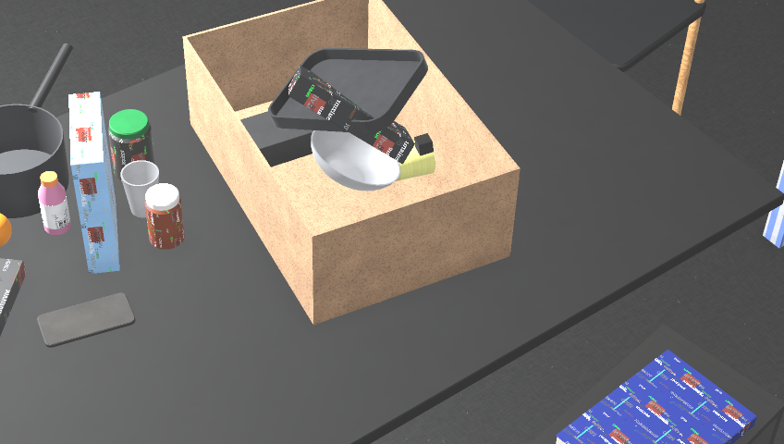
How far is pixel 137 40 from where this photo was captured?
15.136 feet

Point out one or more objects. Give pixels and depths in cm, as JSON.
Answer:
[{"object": "tray", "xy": [360, 83], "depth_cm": 278.4}, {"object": "phone", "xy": [85, 319], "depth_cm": 262.5}]

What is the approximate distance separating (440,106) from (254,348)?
0.60 metres

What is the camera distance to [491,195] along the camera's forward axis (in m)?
2.63

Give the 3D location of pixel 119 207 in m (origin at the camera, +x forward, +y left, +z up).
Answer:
(2.840, 0.517, 0.027)

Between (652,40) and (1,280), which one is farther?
(652,40)

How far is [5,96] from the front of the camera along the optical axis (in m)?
4.40

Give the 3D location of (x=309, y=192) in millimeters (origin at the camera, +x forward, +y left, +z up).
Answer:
(2879, 159, 56)

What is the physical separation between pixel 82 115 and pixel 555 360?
1554mm

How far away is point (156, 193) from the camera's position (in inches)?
106.40

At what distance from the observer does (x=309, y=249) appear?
8.279 feet

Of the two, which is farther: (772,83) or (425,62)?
(772,83)

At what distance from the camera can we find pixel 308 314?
2651 mm

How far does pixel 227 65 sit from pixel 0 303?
2.212 ft

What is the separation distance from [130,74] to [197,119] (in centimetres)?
160.6

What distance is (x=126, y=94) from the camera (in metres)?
3.08

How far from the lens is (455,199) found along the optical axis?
8.511 feet

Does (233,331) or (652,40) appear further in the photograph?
(652,40)
